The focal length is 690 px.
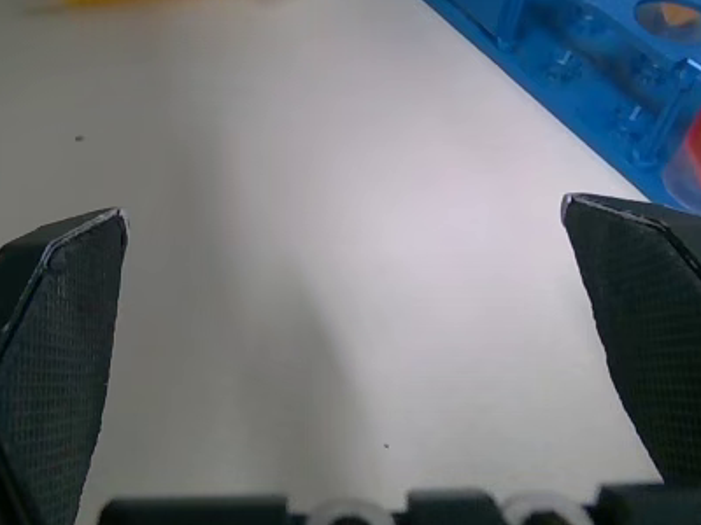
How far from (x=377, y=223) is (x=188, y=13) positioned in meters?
0.124

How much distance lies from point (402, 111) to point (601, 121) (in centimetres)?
6.9

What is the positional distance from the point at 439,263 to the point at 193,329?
0.072m

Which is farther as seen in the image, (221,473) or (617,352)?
(221,473)

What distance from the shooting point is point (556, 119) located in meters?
0.248

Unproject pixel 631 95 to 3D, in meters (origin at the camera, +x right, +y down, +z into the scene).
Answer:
(0.101, -0.060, 0.253)

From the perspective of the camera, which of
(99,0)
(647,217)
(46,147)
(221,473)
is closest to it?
(647,217)

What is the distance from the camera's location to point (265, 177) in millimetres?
215

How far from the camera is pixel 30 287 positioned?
0.228ft

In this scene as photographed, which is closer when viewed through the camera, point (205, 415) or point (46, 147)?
point (205, 415)

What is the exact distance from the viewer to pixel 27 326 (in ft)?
0.217

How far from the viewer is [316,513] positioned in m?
0.054

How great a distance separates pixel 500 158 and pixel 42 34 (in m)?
0.173

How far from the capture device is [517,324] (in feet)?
0.630

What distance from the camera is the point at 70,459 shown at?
0.077 metres

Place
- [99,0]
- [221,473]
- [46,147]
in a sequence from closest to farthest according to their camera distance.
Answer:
1. [221,473]
2. [46,147]
3. [99,0]

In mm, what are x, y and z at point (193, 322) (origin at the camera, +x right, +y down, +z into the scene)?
(-41, 16, 182)

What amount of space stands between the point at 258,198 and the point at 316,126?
3.8 cm

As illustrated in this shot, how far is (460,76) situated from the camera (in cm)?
25.6

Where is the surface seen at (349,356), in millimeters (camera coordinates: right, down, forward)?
(0, 24, 181)

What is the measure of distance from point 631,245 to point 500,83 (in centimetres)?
18.2

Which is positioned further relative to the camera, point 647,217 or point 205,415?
point 205,415

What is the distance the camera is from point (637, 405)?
8.9 cm
